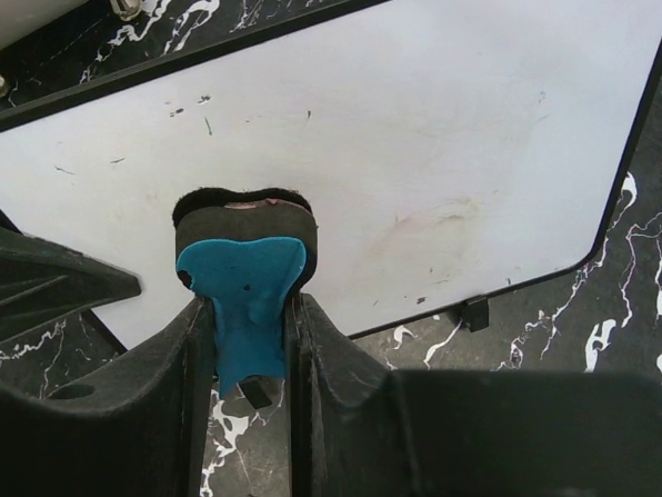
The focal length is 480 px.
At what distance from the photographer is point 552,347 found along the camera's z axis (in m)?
0.348

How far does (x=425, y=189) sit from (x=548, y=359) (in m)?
0.182

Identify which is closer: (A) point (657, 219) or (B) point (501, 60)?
(B) point (501, 60)

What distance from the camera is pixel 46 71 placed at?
0.366m

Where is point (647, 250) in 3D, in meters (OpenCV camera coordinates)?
(0.220, 0.002, 0.361)

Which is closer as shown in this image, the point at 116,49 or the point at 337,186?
the point at 337,186

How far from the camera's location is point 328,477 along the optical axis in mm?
61

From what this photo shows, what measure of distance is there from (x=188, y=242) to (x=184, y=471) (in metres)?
0.052

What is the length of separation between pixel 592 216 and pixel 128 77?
0.829 feet

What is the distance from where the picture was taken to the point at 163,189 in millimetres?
199

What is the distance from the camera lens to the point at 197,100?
17.7 centimetres

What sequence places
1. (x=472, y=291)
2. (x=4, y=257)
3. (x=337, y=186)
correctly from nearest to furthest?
(x=4, y=257), (x=337, y=186), (x=472, y=291)

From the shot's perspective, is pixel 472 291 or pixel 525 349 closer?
pixel 472 291

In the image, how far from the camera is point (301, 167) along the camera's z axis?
211 mm

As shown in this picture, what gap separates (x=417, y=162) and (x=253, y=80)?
86 mm

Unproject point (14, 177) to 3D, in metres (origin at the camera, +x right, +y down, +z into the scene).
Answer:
(-0.125, -0.028, 0.177)

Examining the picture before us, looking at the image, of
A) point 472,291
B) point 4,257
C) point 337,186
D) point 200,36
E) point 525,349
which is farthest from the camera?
point 200,36

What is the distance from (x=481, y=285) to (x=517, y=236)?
1.72 inches

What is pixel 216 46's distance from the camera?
166 millimetres

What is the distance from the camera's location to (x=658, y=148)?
37.3cm

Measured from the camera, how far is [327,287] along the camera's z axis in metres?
0.272

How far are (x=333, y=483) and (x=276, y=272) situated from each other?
6.6cm

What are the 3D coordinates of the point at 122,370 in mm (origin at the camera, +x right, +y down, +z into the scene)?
(-37, 22, 82)
